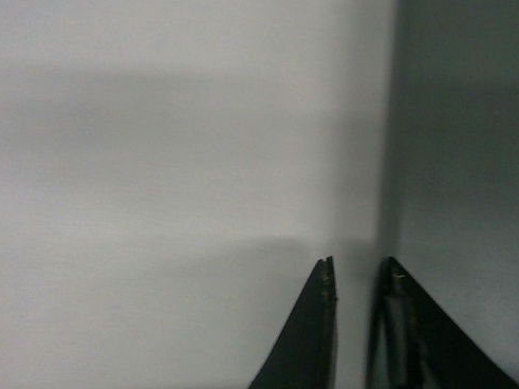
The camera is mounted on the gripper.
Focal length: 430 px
Input: image from the wrist: is it up or down to get on the tray at (517, 127)
Output: up
Input: how far is the tray at (517, 127) in front of gripper along the direction its pointing
Measure in inches. Digits only.
Output: 0.9
Input: Camera view: the tray at (517, 127) left or right of the gripper?
Output: right
